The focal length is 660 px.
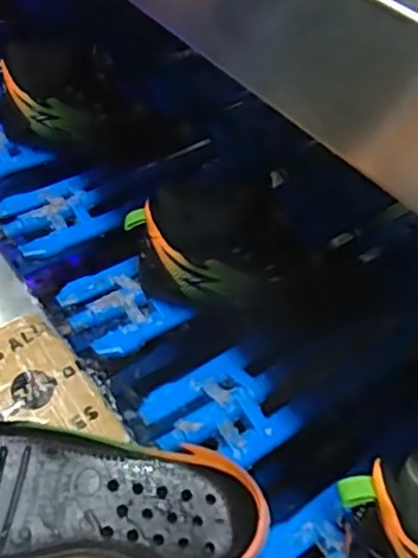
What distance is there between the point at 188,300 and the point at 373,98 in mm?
269

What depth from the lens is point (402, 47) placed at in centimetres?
60.7

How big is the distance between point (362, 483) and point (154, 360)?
1.335ft

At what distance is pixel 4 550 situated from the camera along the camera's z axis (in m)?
0.463

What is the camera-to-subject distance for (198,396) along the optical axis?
63.2 centimetres

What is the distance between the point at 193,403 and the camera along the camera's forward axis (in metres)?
0.629

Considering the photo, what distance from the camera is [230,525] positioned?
19.50 inches

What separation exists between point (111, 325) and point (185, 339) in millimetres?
220

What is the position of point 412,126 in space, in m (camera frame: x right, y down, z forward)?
(0.203, -0.157, 0.688)

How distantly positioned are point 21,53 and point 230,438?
0.484 metres

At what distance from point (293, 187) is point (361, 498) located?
0.246 metres

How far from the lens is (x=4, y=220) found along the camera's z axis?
2.348 feet

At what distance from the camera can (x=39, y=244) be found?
70.5 cm

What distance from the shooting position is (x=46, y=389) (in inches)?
21.74

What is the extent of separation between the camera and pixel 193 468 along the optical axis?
0.511m

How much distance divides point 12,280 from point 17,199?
152 millimetres

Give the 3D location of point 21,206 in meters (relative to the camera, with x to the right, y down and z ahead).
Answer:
(-0.212, -0.082, 0.732)

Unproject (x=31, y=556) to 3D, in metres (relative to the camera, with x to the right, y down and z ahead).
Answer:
(-0.117, 0.176, 0.457)

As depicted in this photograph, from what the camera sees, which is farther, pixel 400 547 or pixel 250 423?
pixel 250 423
